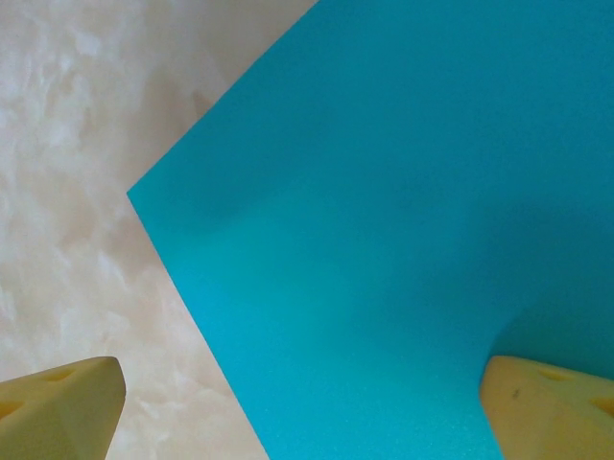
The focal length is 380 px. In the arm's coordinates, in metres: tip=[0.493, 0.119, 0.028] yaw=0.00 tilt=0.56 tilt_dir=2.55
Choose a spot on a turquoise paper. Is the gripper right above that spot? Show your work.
Turquoise paper: pixel (385, 216)
Going straight down, the gripper lands at: (334, 351)
Gap right in the picture ≈ 0.013 m
Gap up in the picture ≈ 0.039 m
Picture right, in the arm's axes = (cos(yaw), sin(yaw)) = (cos(0.00), sin(0.00)) = (1.000, 0.000)
Picture up, in the arm's axes = (-sin(yaw), cos(yaw)) = (0.000, 1.000)
Move = gap right × picture right + gap up × picture up = 0.013 × (1.000, 0.000) + 0.039 × (0.000, 1.000) = (0.013, 0.039) m
Target = tip + move = (0.493, 0.119) + (0.013, 0.039) = (0.506, 0.158) m
Length of the move = √(0.013² + 0.039²) = 0.041 m
Lined up (within 0.02 m)? 0.041 ≥ 0.02, so no
